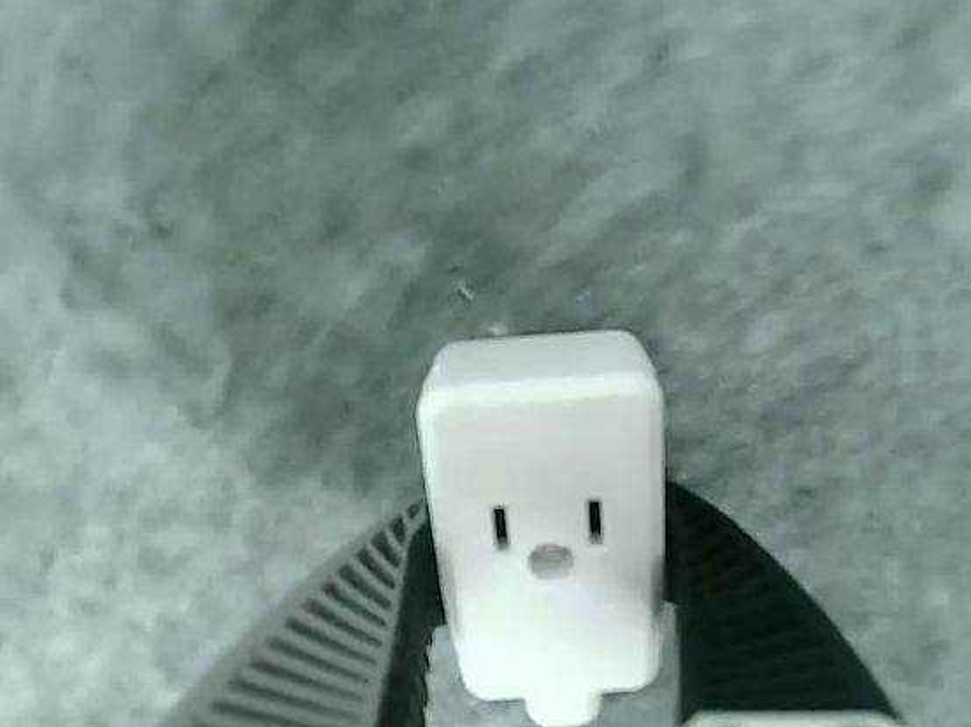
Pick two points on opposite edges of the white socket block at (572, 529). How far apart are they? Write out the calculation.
True span ≈ 3.1 cm
Edges: (433, 538), (663, 524)
Span in pixels = sqrt((663 - 433)^2 + (538 - 524)^2) = 230 px
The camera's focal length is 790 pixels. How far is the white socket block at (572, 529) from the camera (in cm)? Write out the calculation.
Depth = focal length * true span / span in pixels = 790 * 3.1 / 230 = 10.6 cm
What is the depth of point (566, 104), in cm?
9.8
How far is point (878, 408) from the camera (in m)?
0.117
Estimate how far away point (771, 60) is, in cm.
9.5
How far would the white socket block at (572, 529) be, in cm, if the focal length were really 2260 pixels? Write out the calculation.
Depth = focal length * true span / span in pixels = 2260 * 3.1 / 230 = 30.5 cm
